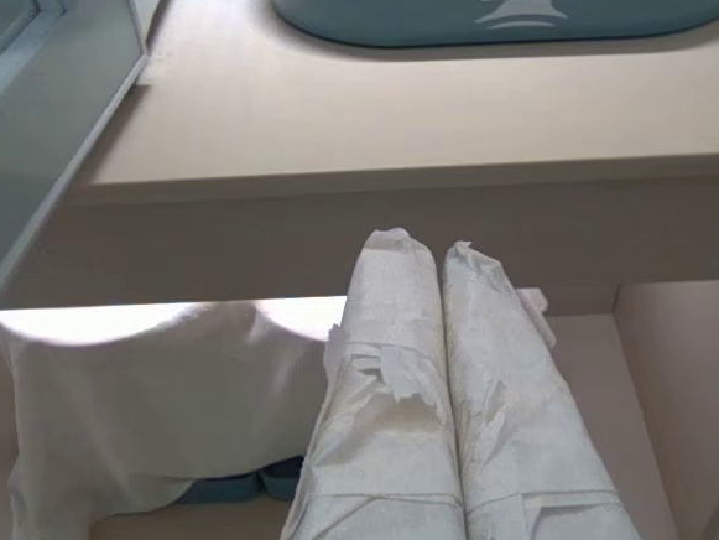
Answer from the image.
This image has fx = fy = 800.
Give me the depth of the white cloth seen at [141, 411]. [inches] About 29.3 in.
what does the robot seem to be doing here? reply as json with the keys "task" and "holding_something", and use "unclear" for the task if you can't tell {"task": "unclear", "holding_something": false}
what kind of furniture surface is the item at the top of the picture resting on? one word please shelf
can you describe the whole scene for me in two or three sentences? two gripper fingers wrapped in worn, whitish material point up toward a pale shelf, where the edge of a rounded teal object with a light marking is visible. on the lower left a white cloth hangs down with bright light behind it, and some dark teal objects peek out beneath it. there's also a framed panel, maybe a glass door, at the upper left.
